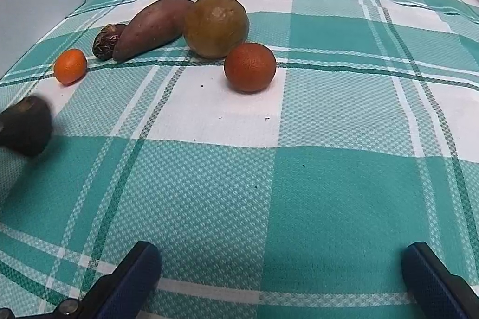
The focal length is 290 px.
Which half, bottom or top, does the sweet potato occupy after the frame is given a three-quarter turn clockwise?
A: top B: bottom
B
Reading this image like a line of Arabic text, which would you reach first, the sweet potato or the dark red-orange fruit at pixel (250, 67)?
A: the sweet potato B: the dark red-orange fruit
B
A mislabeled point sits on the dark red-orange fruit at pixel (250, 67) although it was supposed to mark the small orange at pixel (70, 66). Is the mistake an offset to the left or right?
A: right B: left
A
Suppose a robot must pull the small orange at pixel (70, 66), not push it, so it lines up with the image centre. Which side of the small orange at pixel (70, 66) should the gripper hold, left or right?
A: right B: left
A
